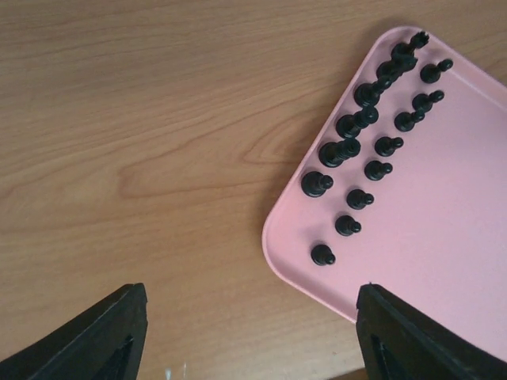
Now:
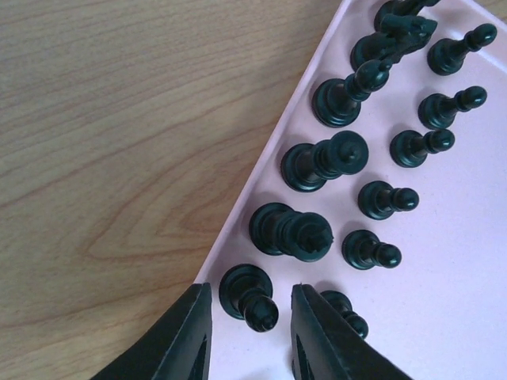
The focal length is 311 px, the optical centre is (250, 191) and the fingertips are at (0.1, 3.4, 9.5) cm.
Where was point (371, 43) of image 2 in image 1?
[387, 66]
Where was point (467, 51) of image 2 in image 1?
[440, 71]
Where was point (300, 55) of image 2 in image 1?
[351, 69]
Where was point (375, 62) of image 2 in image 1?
[386, 77]
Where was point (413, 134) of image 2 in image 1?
[406, 113]
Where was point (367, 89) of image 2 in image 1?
[381, 88]
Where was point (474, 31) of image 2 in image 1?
[442, 61]
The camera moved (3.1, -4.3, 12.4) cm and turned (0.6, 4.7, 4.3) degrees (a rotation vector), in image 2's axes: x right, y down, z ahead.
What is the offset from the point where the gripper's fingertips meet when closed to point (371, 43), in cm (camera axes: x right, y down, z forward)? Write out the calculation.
Match in image 1: (387, 66)
Lens distortion: small
With the camera's turn undone = (387, 66) rotated by (-0.6, -4.7, -4.3) degrees = (348, 65)
Shift in x = 348 − 371 = -23 px
Pixels from centre = 348 − 250 = 98 px
Depth = (focal length × move right − pixels from centre × move ahead) ÷ shift = (311 × 3.1 − 98 × 12.4) ÷ (-23) = (964.1 − 1215.2) ÷ (-23) = -251.1 ÷ (-23) = 10.9 cm
Right of the camera = (x − centre x) × depth ÷ focal length = (371 − 250) × 10.9 ÷ 311 = 4.2 cm
Down from the camera = (y − centre y) × depth ÷ focal length = (43 − 191) × 10.9 ÷ 311 = -5.2 cm
Offset = (right, down, depth) − fingertips = (4.2, -5.2, 10.9) − (0.1, 3.4, 9.5) = (4.1, -8.6, 1.4) cm
Between the fingers? no
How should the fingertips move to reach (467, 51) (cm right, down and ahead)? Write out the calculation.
Match in image 1: (440, 71)
Lens distortion: small
With the camera's turn undone = (440, 71) rotated by (-0.6, -4.7, -4.3) degrees = (397, 68)
Shift in x = 397 − 467 = -70 px
Pixels from centre = 397 − 250 = 147 px
Depth = (focal length × move right − pixels from centre × move ahead) ÷ shift = (311 × 3.1 − 147 × 12.4) ÷ (-70) = (964.1 − 1822.8) ÷ (-70) = -858.7 ÷ (-70) = 12.3 cm
Right of the camera = (x − centre x) × depth ÷ focal length = (467 − 250) × 12.3 ÷ 311 = 8.6 cm
Down from the camera = (y − centre y) × depth ÷ focal length = (51 − 191) × 12.3 ÷ 311 = -5.5 cm
Offset = (right, down, depth) − fingertips = (8.6, -5.5, 12.3) − (0.1, 3.4, 9.5) = (8.5, -8.9, 2.8) cm
Between the fingers? no
